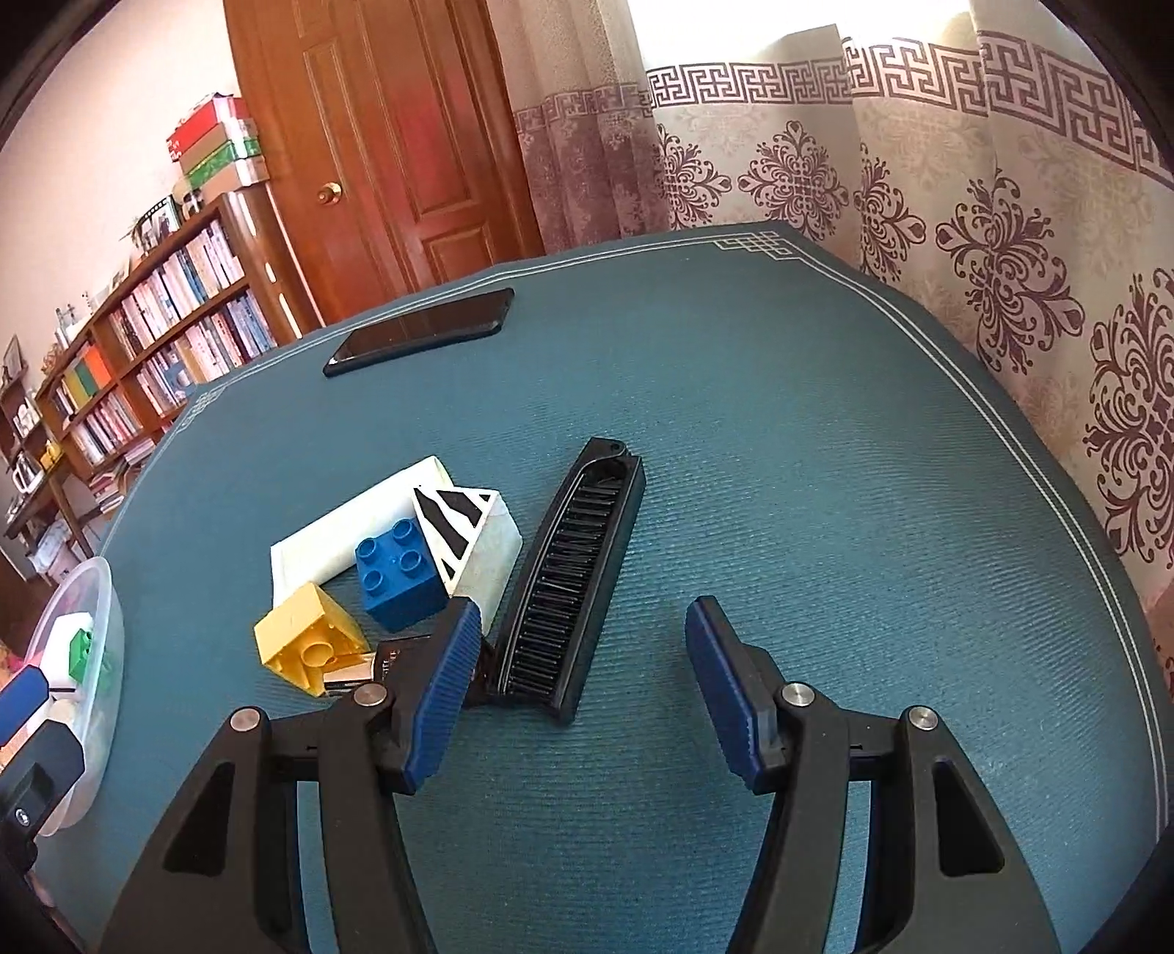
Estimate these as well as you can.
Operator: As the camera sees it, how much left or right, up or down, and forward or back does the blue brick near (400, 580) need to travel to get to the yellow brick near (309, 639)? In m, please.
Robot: left by 0.030 m, down by 0.019 m, back by 0.019 m
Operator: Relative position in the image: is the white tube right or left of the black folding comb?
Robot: left
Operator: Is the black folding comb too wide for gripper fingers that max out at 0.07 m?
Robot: no
